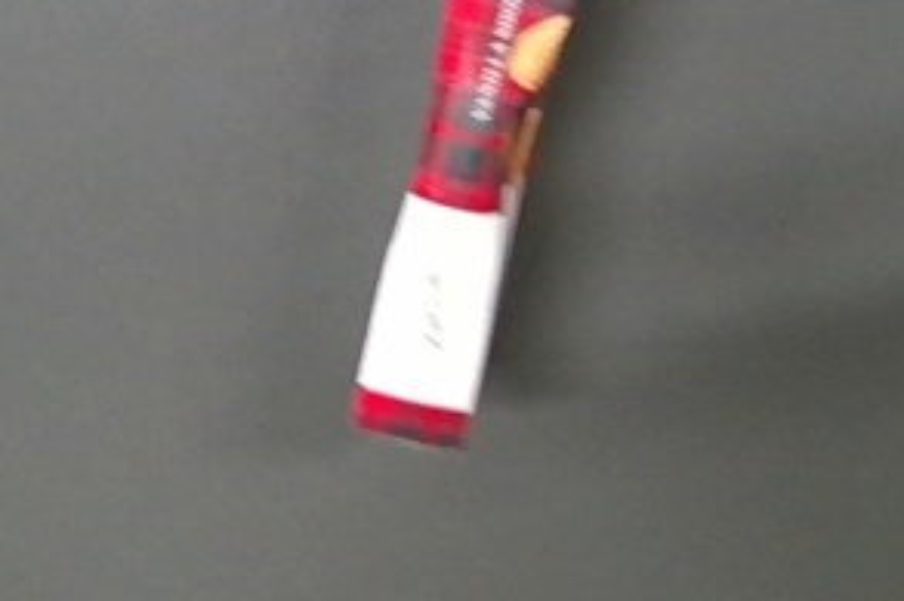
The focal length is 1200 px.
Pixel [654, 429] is 0.0 inches above the table.
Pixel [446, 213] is 4.2 inches above the table.
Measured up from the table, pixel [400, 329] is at 3.9 inches.
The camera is 19.4 inches above the table.
